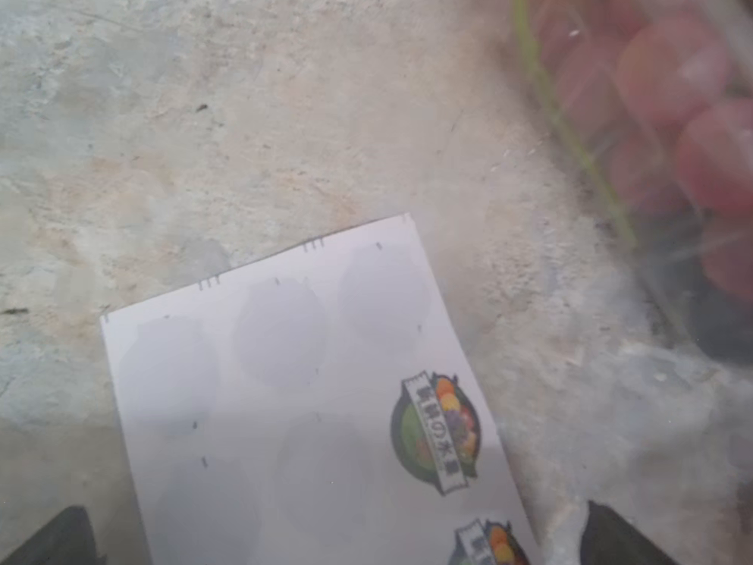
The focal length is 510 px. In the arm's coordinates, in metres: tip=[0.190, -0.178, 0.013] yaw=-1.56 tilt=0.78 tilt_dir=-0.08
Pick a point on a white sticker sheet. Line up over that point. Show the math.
White sticker sheet: at (319, 441)
Spot straight below the gripper: (338, 513)
Offset right in the picture: about -0.004 m
Offset up in the picture: about 0.013 m
Picture right, in the arm's axes = (cos(yaw), sin(yaw)) = (cos(-1.56), sin(-1.56)) = (0.011, -1.000)
Picture up, in the arm's axes = (-sin(yaw), cos(yaw)) = (1.000, 0.011)
Move = offset right * picture right + offset up * picture up = -0.004 * (0.011, -1.000) + 0.013 * (1.000, 0.011) = (0.013, 0.004) m
Goal = tip + move = (0.190, -0.178) + (0.013, 0.004) = (0.203, -0.174) m
Length of the move = sqrt(0.013^2 + 0.004^2) = 0.014 m
Lined up to begin with (within 0.02 m)? 0.014 < 0.02, so yes
